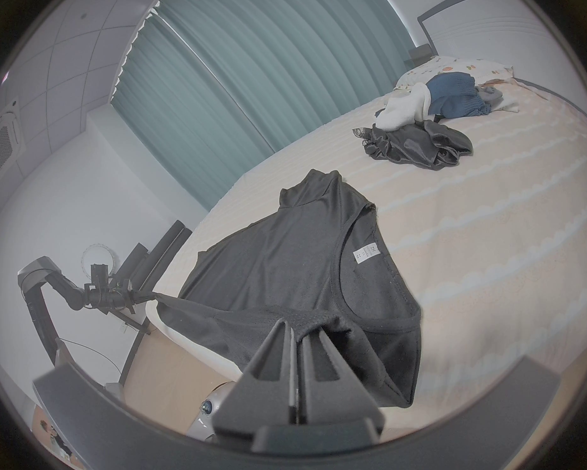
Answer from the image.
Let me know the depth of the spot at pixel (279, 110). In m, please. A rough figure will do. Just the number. 1.32
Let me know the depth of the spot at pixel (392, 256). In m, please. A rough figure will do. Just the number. 0.18
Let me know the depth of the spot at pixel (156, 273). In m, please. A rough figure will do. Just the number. 1.73
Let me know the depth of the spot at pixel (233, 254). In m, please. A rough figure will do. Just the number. 0.42
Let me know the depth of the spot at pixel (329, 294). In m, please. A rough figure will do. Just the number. 0.19
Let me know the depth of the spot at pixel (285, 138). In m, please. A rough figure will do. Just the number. 1.52
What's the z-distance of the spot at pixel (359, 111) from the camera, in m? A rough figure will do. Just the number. 0.84
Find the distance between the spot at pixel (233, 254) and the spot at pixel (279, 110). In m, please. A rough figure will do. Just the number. 1.52
